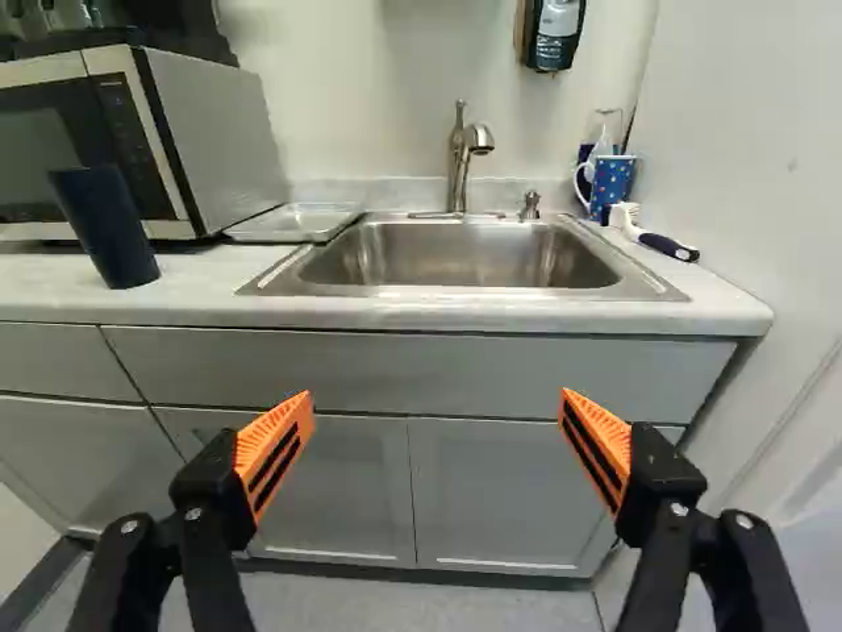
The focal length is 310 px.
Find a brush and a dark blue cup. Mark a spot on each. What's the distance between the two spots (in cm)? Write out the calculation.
Brush: pixel (659, 242), depth ~ 54.8 cm
Dark blue cup: pixel (108, 227), depth ~ 41.1 cm
Gap across the image ~ 83.8 cm
Depth gap = 54.8 - 41.1 = 13.7 cm
Straight-line distance = sqrt(gap across the image**2 + depth gap**2) = sqrt(83.8**2 + 13.7**2) = 84.9 cm
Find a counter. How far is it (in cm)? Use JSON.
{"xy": [198, 299], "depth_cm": 42.3}
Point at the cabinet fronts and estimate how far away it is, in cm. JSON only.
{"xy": [494, 487], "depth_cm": 52.6}
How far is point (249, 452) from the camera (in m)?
0.13
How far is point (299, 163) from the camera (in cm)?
83.9
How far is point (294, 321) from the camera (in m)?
0.41
